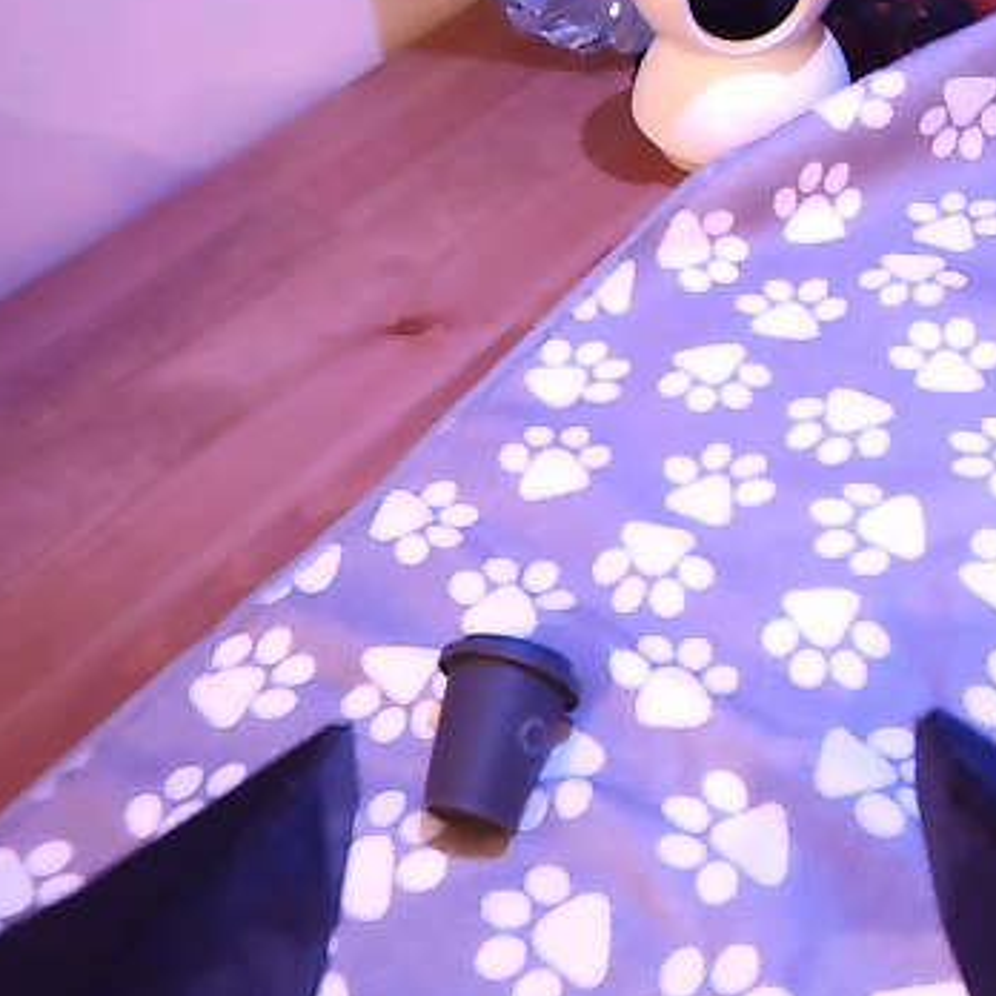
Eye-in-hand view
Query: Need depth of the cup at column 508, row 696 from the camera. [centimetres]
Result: 30.1 centimetres.
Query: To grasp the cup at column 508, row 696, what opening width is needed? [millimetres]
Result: 28 millimetres.
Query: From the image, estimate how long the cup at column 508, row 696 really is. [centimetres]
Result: 4.3 centimetres.
